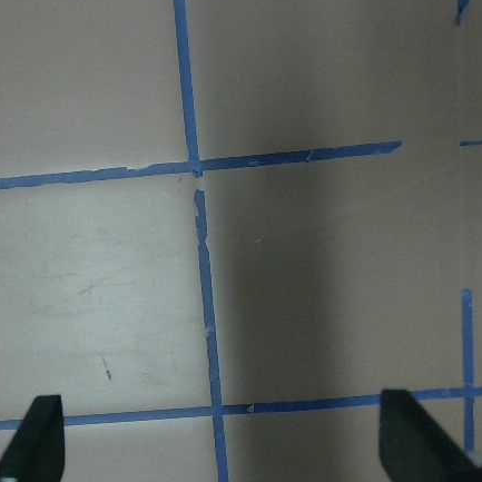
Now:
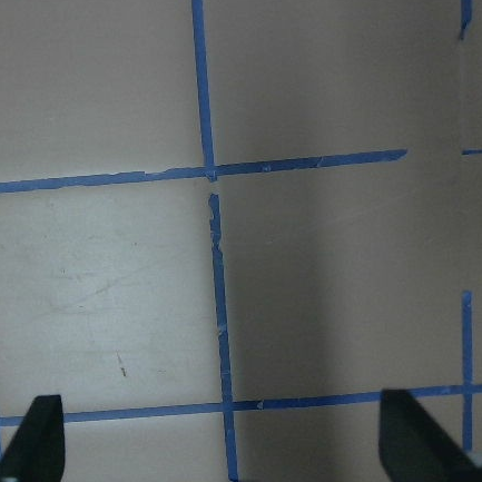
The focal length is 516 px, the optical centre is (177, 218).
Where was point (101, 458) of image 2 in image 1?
[88, 463]
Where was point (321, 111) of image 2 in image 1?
[310, 102]
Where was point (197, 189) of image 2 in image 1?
[182, 185]
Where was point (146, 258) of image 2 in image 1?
[130, 258]
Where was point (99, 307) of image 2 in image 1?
[83, 309]
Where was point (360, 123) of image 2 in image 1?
[351, 113]
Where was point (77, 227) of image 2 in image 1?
[58, 226]
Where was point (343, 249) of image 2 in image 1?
[335, 247]
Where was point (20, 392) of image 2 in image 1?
[3, 396]
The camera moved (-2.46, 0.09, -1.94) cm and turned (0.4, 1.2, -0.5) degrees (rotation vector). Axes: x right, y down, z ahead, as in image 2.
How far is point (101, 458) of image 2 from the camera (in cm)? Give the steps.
In image 1: (88, 463)
Lens distortion: small
Corrected for the turn = (88, 463) rotated by (-0.4, -1.2, 0.5) degrees = (74, 468)
Shift in x = 74 - 101 = -27 px
Pixels from centre = 74 - 177 = -103 px
Depth = (focal length · move right - pixels from centre · move ahead) / shift = (516 · (-2.46) - (-103) · (-1.94)) / (-27) = (-1269.36 - 199.82) / (-27) = -1469.18 / (-27) = 54.4 cm
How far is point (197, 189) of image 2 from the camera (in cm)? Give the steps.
In image 1: (182, 185)
Lens distortion: small
Corrected for the turn = (182, 185) rotated by (-0.4, -1.2, 0.5) degrees = (171, 189)
Shift in x = 171 - 197 = -26 px
Pixels from centre = 171 - 177 = -6 px
Depth = (focal length · move right - pixels from centre · move ahead) / shift = (516 · (-2.46) - (-6) · (-1.94)) / (-26) = (-1269.36 - 11.64) / (-26) = -1281 / (-26) = 49.3 cm
